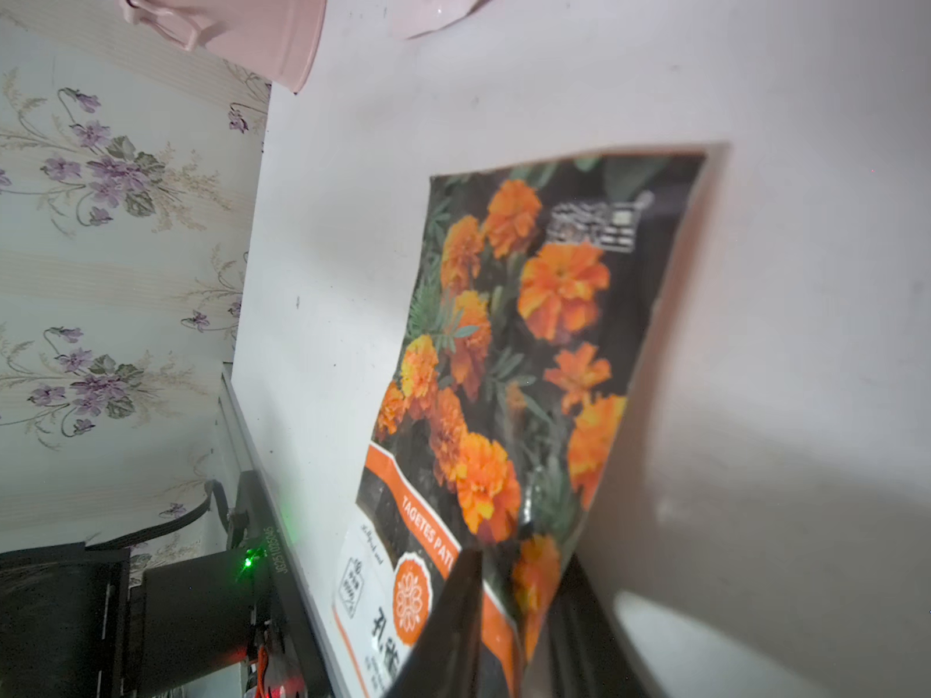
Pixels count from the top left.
In the wrist camera image, pointing straight at the marigold packet requires the gripper to move up.
The side offset from the fingertips to the marigold packet works out to 9 millimeters right.
Depth-wise, along the approach, the marigold packet lies in front of the fingers by 32 millimeters.
